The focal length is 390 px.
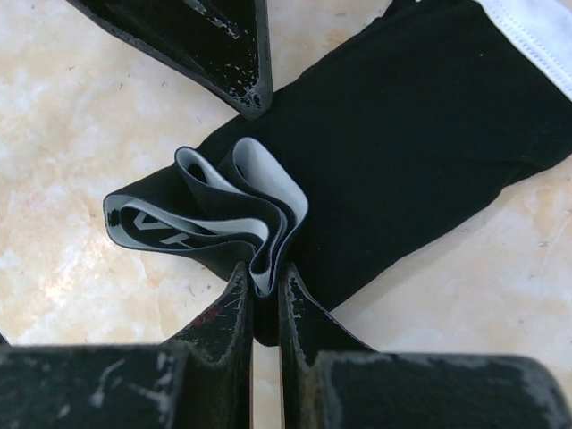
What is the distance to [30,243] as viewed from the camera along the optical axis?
0.580 ft

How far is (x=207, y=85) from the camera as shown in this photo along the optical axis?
15.4 cm

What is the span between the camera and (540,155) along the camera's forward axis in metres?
0.16

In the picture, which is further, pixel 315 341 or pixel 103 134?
pixel 103 134

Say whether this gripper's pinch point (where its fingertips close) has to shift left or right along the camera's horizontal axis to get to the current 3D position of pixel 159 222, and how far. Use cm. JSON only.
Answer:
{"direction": "left", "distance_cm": 4.0}

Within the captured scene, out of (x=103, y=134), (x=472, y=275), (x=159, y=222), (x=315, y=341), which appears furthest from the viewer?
(x=103, y=134)

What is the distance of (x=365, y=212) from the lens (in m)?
0.16

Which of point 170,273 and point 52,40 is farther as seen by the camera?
point 52,40

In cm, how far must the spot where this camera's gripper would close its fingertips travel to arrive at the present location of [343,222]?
3.8

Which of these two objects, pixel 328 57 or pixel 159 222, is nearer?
pixel 159 222

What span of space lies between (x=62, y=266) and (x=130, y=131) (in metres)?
0.07

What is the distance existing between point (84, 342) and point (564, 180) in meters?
0.22

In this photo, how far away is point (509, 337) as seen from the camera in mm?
154

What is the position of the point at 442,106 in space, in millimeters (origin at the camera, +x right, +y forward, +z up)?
(68, 168, 47)

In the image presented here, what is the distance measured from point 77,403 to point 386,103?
0.544ft

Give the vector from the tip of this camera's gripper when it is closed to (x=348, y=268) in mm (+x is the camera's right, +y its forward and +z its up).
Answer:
(31, 9, -1)

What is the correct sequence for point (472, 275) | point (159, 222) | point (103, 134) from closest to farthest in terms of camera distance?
point (159, 222)
point (472, 275)
point (103, 134)

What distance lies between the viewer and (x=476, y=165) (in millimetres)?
164

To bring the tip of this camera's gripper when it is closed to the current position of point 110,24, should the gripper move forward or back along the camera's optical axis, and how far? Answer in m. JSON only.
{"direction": "back", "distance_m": 0.026}

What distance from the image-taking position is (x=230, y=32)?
0.14 m

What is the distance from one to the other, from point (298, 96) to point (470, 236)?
0.10 metres

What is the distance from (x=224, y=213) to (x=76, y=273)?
0.277 ft

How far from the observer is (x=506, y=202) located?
168 mm

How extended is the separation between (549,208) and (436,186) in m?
0.05

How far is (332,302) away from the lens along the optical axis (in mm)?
157

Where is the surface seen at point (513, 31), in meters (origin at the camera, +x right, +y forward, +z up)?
(0.100, 0.170, 0.080)

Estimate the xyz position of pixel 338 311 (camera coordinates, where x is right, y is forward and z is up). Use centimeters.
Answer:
(2.2, 16.1, -4.0)
